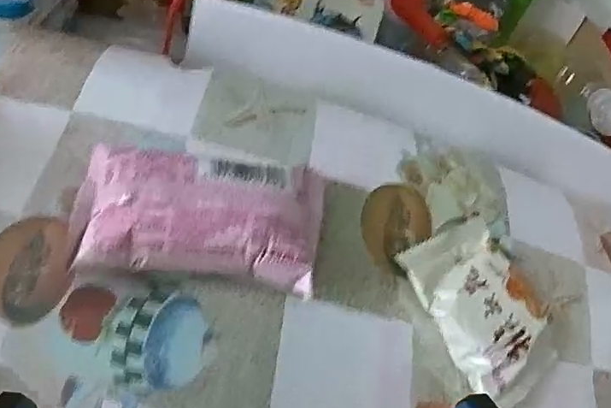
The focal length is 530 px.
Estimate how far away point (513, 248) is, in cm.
26.9
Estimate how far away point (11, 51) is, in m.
0.263
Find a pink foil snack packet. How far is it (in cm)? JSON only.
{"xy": [155, 211], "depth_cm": 19.7}
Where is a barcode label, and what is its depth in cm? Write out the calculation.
Pixel: (217, 169)
Opposite edges: (206, 166), (288, 178)
Size in pixels = √((288 - 206)² + (178 - 166)²) = 83 px
True size ≈ 3.5 cm
Distance = focal length · true size / size in pixels = 530 · 3.5 / 83 = 22.3 cm
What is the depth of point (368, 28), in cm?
38.6
